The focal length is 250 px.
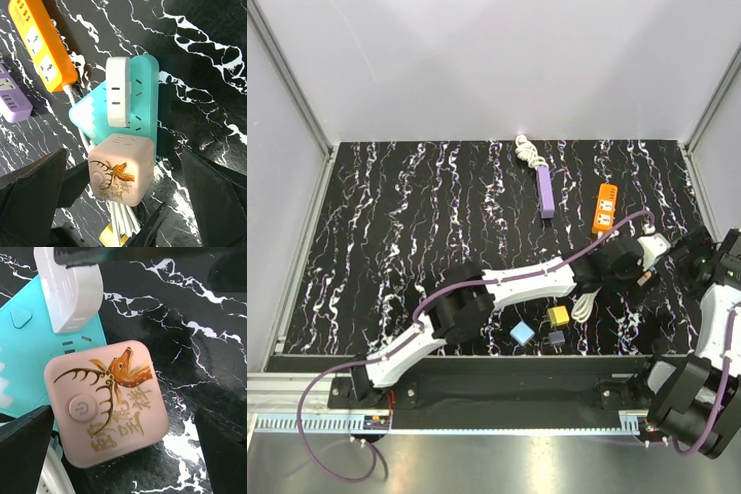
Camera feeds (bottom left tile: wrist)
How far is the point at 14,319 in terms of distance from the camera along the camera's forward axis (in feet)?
0.573

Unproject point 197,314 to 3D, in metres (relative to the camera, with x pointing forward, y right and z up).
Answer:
(0.228, 0.068, 0.051)

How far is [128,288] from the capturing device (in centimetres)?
22.8

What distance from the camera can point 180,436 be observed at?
21.3 cm

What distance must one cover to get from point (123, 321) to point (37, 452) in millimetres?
139

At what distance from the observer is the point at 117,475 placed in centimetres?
20.6

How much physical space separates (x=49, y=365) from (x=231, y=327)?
177 millimetres

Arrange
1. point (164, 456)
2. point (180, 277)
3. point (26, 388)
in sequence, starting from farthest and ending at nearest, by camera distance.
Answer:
1. point (180, 277)
2. point (164, 456)
3. point (26, 388)

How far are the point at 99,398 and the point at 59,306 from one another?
0.070 metres

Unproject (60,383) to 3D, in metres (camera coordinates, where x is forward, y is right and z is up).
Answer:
(0.120, -0.030, -0.006)

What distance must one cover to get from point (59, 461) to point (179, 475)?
10.3 centimetres

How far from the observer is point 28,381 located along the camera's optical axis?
16.9cm

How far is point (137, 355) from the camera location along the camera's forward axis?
131mm

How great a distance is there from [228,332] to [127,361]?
0.140 metres

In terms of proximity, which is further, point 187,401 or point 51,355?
point 187,401

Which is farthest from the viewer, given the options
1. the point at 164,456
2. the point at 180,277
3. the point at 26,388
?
the point at 180,277

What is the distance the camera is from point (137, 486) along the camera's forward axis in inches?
8.09

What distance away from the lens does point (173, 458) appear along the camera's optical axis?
21.0 centimetres

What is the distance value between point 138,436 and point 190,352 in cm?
12.4

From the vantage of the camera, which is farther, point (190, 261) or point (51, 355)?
point (190, 261)

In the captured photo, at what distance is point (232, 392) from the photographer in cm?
22.1

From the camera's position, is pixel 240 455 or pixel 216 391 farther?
pixel 216 391

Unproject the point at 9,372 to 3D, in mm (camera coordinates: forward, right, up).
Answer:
(168, -77, -2)
